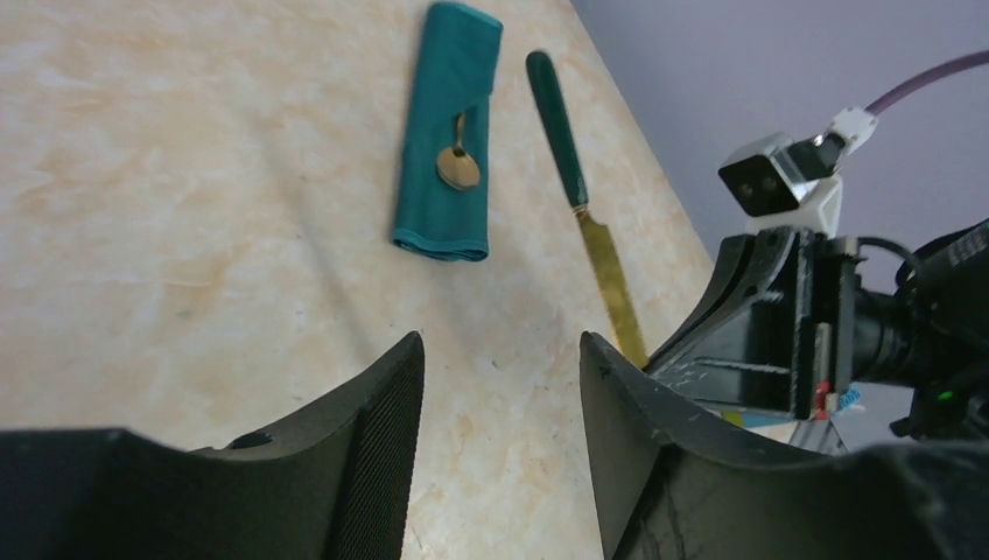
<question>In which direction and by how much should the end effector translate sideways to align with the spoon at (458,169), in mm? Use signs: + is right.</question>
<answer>-38</answer>
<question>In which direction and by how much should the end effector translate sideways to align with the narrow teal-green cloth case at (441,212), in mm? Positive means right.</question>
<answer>-51</answer>
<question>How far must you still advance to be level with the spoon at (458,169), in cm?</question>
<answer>27.0</answer>
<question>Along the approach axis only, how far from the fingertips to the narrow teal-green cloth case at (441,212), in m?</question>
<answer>0.229</answer>
